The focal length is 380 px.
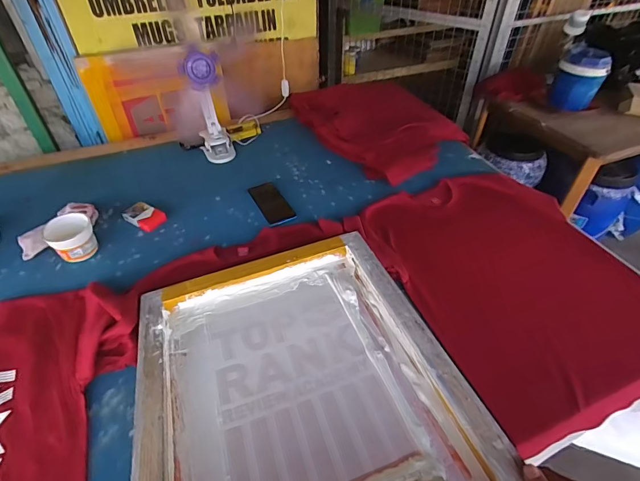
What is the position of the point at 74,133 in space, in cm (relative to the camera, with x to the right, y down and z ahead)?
(-86.9, -37.9, 132.8)

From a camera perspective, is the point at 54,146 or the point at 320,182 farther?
the point at 54,146

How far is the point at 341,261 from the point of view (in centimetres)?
79.0

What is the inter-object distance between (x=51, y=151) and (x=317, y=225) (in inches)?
39.73

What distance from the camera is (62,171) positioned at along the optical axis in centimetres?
111.0

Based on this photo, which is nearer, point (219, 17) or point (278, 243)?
point (278, 243)

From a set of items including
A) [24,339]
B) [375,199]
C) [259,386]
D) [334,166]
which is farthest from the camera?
[334,166]

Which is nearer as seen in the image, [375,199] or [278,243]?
[278,243]

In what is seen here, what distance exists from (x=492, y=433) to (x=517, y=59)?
6.904 ft

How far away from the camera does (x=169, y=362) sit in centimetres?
64.7

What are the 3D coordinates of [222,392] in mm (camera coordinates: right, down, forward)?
(-154, 240, 594)

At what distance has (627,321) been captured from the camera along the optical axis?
0.733m

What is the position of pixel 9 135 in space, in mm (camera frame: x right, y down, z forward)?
(-1038, -349, 1256)

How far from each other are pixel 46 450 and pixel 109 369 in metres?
0.134

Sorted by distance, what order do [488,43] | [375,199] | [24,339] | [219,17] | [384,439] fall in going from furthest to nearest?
[488,43], [219,17], [375,199], [24,339], [384,439]

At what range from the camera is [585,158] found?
1.539 metres

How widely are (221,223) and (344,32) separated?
2.143m

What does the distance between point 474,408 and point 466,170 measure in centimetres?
74.2

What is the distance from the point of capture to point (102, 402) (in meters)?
0.615

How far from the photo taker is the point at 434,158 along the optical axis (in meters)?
1.075

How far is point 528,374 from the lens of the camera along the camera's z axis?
2.218 ft

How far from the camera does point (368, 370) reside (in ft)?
1.956

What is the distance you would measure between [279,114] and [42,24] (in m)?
0.734
